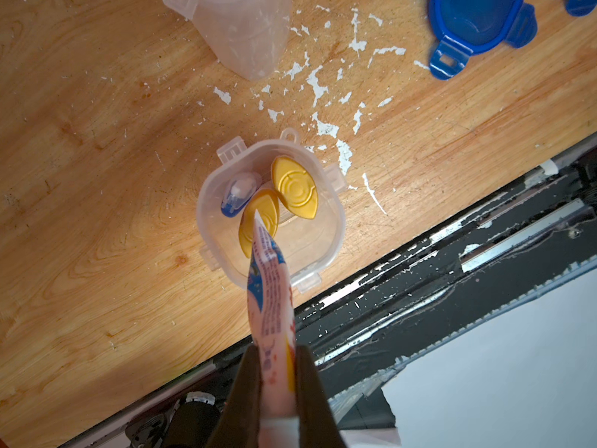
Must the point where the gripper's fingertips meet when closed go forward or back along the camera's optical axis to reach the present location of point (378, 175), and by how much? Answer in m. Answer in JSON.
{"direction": "forward", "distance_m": 0.180}

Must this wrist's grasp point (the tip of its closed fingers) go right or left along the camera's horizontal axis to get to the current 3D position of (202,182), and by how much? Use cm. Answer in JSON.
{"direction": "left", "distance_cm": 9.8}

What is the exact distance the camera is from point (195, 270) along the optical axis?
0.934 feet

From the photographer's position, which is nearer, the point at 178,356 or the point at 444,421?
the point at 178,356

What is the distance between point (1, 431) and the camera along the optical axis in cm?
31.4

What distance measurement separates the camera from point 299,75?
0.25 metres

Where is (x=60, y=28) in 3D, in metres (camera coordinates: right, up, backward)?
(-0.235, 0.180, -0.225)

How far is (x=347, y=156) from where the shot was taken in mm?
270

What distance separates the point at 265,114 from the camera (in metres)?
0.26

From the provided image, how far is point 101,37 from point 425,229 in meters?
0.38

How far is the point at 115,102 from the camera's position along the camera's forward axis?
0.24 m

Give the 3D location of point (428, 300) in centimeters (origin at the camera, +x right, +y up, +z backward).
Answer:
(15.2, -8.4, -31.1)

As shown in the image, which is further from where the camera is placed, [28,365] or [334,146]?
[28,365]

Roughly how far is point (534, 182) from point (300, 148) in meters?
0.26

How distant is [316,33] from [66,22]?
24.5 centimetres

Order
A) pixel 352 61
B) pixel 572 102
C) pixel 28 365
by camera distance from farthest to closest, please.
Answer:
pixel 28 365 > pixel 572 102 > pixel 352 61

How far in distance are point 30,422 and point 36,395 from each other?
0.140ft

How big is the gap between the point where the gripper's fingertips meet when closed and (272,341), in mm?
16

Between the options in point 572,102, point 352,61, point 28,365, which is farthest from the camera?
point 28,365

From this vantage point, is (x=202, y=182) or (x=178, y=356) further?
(x=178, y=356)

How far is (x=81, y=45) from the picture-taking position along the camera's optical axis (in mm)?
229

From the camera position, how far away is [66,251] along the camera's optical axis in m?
0.27

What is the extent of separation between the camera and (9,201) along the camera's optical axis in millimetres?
255

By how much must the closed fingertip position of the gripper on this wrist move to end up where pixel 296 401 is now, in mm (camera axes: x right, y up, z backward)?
(6, 0, 22)

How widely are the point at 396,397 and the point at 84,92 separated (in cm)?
48.8

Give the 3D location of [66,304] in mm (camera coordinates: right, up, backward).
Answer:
(-278, -91, -284)

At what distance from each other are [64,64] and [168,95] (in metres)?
0.11
